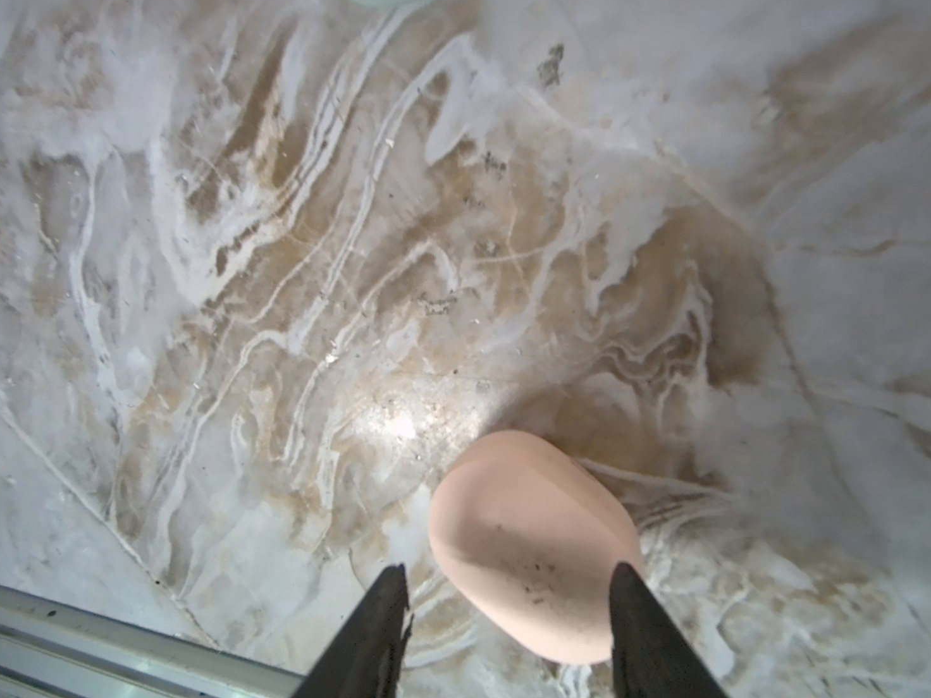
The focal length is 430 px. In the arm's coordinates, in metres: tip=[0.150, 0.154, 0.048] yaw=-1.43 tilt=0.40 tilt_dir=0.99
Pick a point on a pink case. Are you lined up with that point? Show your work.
Pink case: at (523, 495)
Spot straight below the gripper: (514, 564)
Offset right in the picture ~ 0.001 m
Offset up in the picture ~ 0.015 m
Picture right, in the arm's axes = (cos(yaw), sin(yaw)) = (cos(-1.43), sin(-1.43)) = (0.140, -0.990)
Picture up, in the arm's axes = (-sin(yaw), cos(yaw)) = (0.990, 0.140)
Move = offset right * picture right + offset up * picture up = 0.001 * (0.140, -0.990) + 0.015 * (0.990, 0.140) = (0.015, 0.001) m
Target = tip + move = (0.150, 0.154) + (0.015, 0.001) = (0.165, 0.155) m
Length of the move = sqrt(0.015**2 + 0.001**2) = 0.015 m
Lined up (within 0.02 m)? 0.015 < 0.02, so yes
